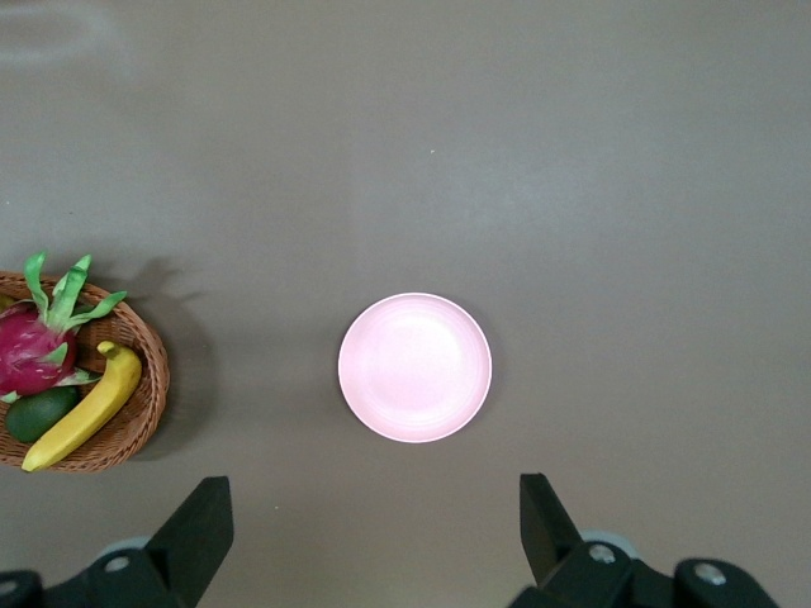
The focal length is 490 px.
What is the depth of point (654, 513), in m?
0.664
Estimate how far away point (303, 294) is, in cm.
64.6
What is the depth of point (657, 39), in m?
0.601
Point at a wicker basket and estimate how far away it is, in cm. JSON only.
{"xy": [133, 424], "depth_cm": 63.5}
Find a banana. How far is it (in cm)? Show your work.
Pixel: (117, 385)
Edges: (52, 464), (128, 349)
Size in the image = √((128 − 52)² + (464 − 349)²) = 138 px
True size ≈ 17.2 cm
Depth = focal length × true size / size in the image = 490 × 17.2 / 138 = 61.1 cm
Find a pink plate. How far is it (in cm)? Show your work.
Pixel: (415, 364)
Edges: (361, 314), (468, 421)
Size in the image = √((468 − 361)² + (421 − 314)²) = 151 px
True size ≈ 19.6 cm
Depth = focal length × true size / size in the image = 490 × 19.6 / 151 = 63.6 cm
